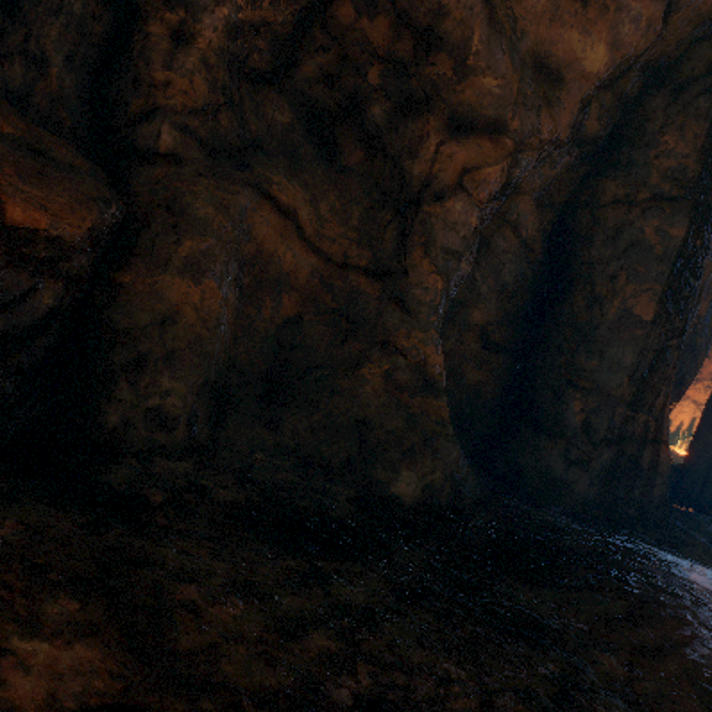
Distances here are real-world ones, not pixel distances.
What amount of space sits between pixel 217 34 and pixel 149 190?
121cm

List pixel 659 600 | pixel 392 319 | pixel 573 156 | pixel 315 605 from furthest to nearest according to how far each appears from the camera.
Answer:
1. pixel 573 156
2. pixel 392 319
3. pixel 659 600
4. pixel 315 605

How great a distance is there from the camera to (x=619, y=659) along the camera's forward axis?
2396mm

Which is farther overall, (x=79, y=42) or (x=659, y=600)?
(x=79, y=42)

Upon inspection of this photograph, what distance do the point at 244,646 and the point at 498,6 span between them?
4.30 m

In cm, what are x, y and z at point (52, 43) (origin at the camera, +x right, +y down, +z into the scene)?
(-184, -190, 336)

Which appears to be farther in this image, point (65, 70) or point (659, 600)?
point (65, 70)

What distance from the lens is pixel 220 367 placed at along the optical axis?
347 cm

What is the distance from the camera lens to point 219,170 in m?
3.53

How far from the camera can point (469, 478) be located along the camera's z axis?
4.54m

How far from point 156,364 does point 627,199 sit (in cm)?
470

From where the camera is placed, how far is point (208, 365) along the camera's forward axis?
322 centimetres

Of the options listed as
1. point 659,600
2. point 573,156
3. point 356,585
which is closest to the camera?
point 356,585

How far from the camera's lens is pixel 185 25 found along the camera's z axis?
353cm

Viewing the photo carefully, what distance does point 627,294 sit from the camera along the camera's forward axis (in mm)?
5397

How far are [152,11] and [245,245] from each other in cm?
160

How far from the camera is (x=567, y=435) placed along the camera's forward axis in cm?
548

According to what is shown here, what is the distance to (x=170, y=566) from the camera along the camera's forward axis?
186 centimetres

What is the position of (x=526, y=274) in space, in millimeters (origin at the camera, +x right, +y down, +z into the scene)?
(1753, -852, 5871)

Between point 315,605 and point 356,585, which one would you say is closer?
point 315,605

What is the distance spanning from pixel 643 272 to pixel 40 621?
546 centimetres

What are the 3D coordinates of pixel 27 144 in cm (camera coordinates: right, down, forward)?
(-158, -102, 268)

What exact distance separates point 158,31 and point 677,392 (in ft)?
25.1
